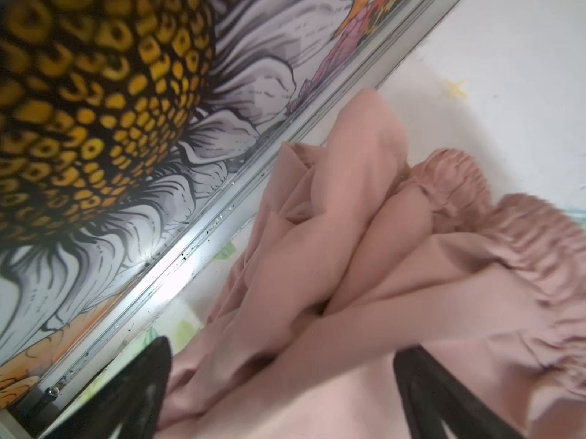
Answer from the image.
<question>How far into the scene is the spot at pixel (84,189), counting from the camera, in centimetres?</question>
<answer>9.3</answer>
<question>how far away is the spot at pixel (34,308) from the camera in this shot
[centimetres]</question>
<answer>13.1</answer>
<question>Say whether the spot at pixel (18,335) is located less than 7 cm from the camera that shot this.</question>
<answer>Nope</answer>
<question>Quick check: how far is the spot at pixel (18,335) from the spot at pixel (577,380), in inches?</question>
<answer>10.9</answer>
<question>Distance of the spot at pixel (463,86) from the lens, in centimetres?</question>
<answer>21.7</answer>
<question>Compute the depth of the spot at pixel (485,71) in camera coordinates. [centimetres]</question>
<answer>21.8</answer>
